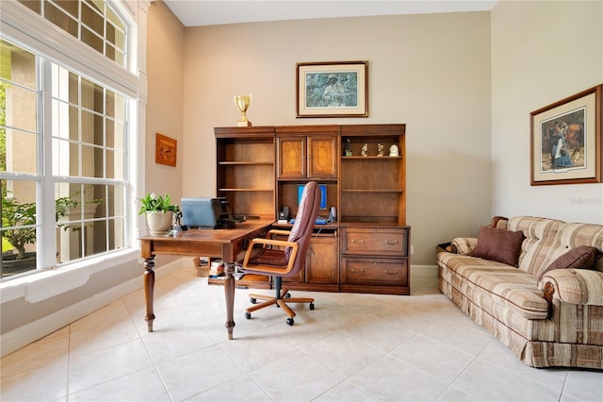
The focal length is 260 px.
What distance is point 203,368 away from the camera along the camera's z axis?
168cm

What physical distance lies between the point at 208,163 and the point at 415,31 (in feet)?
11.7

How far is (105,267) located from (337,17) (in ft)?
14.1

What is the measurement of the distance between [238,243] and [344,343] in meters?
1.12

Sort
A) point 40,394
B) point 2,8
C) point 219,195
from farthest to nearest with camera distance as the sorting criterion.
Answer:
1. point 219,195
2. point 2,8
3. point 40,394

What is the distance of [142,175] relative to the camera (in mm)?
3166

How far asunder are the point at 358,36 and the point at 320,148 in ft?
6.08

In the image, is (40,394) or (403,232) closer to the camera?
(40,394)

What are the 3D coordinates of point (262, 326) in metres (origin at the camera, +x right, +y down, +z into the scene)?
(-0.34, 1.08, 2.22)

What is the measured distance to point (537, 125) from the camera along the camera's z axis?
9.22ft

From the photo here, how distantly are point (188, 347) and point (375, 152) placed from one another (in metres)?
3.06

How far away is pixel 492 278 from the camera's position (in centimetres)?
216

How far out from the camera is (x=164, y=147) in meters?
3.55

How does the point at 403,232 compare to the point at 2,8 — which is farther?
the point at 403,232

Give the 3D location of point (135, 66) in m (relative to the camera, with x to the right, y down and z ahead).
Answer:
(-1.98, -1.59, 3.08)

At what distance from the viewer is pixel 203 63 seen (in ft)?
13.1

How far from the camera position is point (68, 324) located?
2.24 metres

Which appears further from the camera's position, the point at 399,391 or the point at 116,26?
the point at 116,26

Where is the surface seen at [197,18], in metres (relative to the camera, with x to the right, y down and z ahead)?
(-1.53, -2.68, 3.82)

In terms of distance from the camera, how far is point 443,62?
3631 mm

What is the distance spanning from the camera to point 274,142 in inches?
130

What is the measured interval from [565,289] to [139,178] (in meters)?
4.00

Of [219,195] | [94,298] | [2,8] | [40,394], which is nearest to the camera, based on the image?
[40,394]
